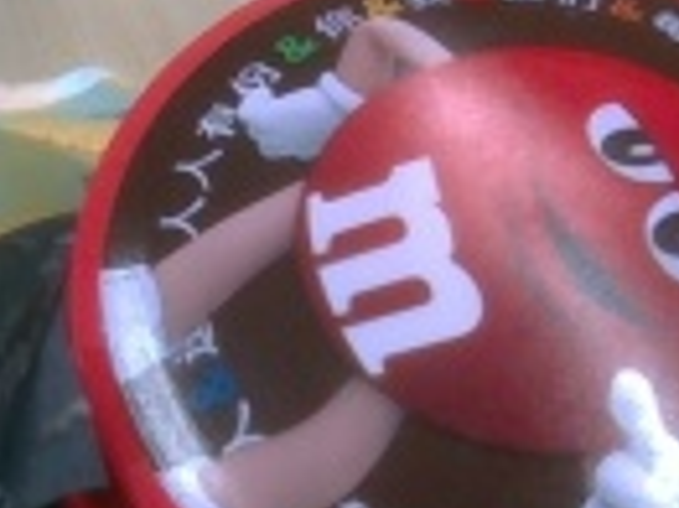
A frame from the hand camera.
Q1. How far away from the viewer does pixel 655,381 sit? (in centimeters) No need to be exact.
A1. approximately 8cm

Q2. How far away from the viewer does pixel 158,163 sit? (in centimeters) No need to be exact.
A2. approximately 8cm

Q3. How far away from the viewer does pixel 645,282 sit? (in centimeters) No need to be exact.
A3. approximately 8cm

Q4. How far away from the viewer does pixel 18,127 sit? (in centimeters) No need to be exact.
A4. approximately 22cm

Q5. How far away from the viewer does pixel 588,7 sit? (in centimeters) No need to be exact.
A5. approximately 9cm

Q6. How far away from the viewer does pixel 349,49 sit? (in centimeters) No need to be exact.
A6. approximately 9cm

